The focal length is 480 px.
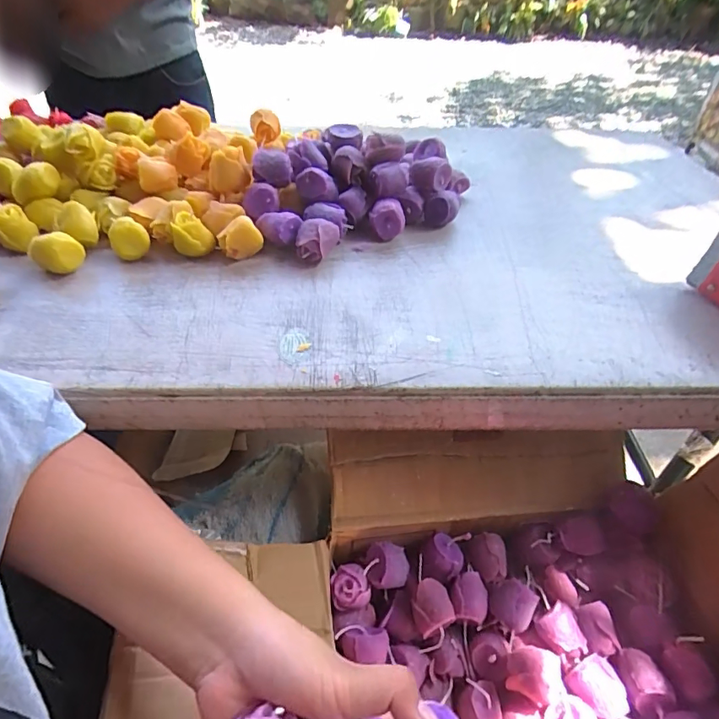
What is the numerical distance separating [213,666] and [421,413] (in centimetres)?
21.0

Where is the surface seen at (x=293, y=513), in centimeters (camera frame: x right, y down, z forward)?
(-6.4, 15.0, 46.2)

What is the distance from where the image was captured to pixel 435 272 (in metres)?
0.466

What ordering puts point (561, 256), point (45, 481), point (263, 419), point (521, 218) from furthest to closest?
point (521, 218)
point (561, 256)
point (263, 419)
point (45, 481)

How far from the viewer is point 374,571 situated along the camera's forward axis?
43.0 centimetres

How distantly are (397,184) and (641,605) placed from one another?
465mm

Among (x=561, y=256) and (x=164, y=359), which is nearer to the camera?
(x=164, y=359)

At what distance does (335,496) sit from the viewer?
0.435 meters

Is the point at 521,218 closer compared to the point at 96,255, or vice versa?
the point at 96,255

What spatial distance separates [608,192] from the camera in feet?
2.010

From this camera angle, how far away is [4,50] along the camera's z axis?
1.033m

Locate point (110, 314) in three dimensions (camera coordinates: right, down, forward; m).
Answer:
(-0.213, -0.039, 0.406)

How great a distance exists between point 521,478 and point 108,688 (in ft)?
1.198

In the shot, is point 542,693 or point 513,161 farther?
point 513,161

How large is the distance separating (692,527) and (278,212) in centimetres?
47.9

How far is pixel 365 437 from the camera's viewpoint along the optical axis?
1.434 feet

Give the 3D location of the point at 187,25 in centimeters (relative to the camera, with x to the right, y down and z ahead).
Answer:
(-38.8, -75.4, 107.3)

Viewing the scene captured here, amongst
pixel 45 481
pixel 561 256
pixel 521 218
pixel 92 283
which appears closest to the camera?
pixel 45 481

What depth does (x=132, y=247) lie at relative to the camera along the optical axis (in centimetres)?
44.4

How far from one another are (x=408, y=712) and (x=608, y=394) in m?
0.258

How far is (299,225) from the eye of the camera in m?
0.468

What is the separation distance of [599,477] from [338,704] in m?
0.345

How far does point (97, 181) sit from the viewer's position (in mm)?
506
